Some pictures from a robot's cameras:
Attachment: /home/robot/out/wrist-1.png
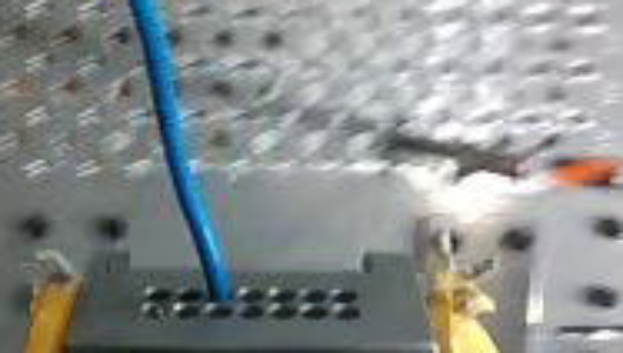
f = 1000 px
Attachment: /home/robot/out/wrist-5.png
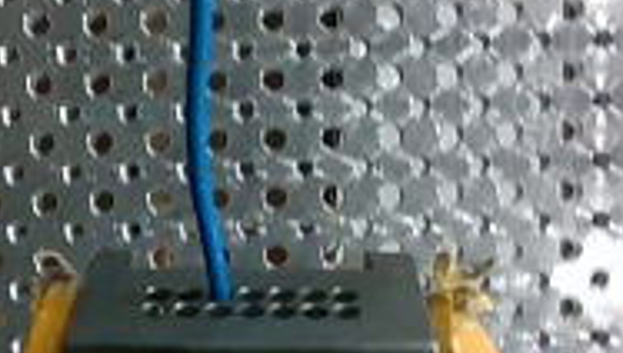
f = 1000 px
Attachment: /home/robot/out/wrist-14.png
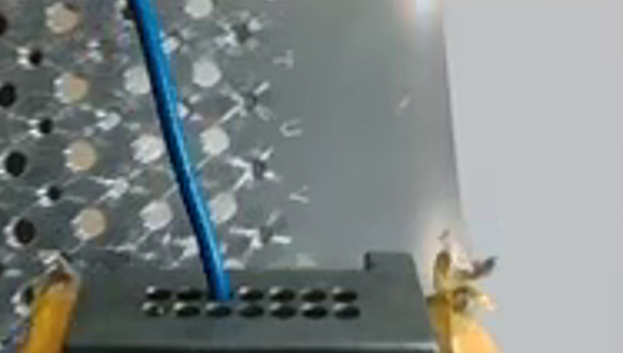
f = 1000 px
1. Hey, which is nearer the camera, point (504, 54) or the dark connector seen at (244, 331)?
The dark connector seen at (244, 331).
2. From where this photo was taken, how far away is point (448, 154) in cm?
32.4 cm.
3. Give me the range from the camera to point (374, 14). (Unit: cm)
32.4 cm.
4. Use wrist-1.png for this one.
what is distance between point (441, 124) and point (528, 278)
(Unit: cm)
7.8 cm.
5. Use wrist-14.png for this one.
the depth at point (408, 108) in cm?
32.4 cm.
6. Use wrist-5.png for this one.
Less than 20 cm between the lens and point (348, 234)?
No.
